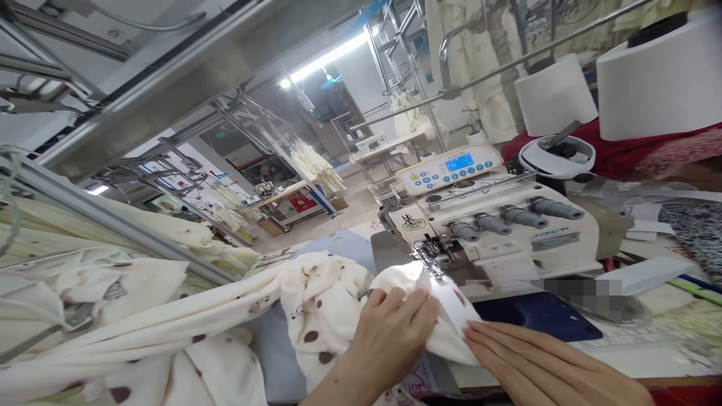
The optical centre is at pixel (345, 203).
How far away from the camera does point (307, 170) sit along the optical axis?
275.1 cm

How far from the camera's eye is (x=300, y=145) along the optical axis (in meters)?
2.608

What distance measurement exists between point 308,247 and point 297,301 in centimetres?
36.1

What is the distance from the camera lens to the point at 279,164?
24.113 feet

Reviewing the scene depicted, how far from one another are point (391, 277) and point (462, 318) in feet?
0.317

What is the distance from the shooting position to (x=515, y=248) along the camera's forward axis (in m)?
0.245

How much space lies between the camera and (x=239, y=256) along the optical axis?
0.851 m

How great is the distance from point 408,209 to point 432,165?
11.5 cm

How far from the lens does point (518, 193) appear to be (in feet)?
0.746

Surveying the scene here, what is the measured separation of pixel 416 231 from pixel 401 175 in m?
0.126

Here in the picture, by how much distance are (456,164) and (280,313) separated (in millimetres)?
622

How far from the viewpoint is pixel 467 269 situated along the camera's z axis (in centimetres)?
27.6

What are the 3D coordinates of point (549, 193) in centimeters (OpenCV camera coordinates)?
(25.2, -1.6, 21.9)

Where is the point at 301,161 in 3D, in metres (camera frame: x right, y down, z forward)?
(-0.671, -0.862, 2.711)

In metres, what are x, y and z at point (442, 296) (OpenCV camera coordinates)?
(0.129, 0.165, 0.237)

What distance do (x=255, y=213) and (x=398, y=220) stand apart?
3513 mm

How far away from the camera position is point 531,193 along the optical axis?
22.2 centimetres

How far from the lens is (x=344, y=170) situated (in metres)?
3.965
